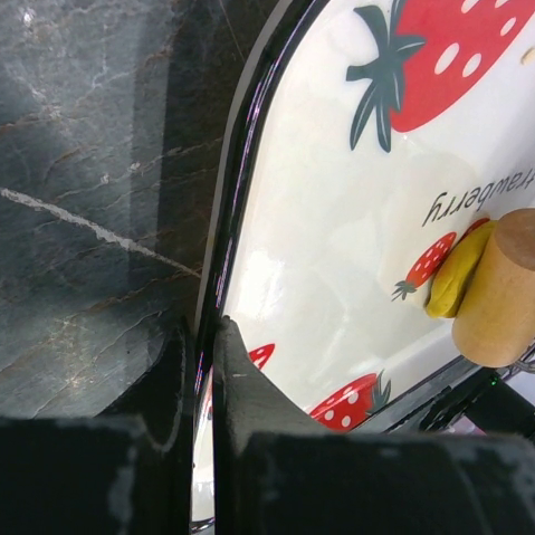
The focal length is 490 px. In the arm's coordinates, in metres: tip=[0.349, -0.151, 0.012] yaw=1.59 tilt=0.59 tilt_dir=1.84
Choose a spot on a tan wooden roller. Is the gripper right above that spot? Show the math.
Tan wooden roller: at (514, 289)
Going straight down, the gripper lands at: (195, 316)
Offset right in the image ~ 0.158 m
Offset up in the image ~ -0.048 m, ignoring height (the point only appears above the landing spot because of the viewpoint)
Image right, in the arm's axes = (cos(yaw), sin(yaw)) = (cos(1.59), sin(1.59)) = (-0.019, 1.000)
Image up, in the arm's axes = (-sin(yaw), cos(yaw)) = (-1.000, -0.019)
Move = offset right * image right + offset up * image up = 0.158 * (-0.019, 1.000) + (-0.048) * (-1.000, -0.019) = (0.045, 0.159) m
Target = tip + move = (0.349, -0.151) + (0.045, 0.159) = (0.394, 0.008) m
Length of the move = sqrt(0.045**2 + 0.159**2) = 0.165 m
Lined up (within 0.02 m)? 0.165 >= 0.02, so no
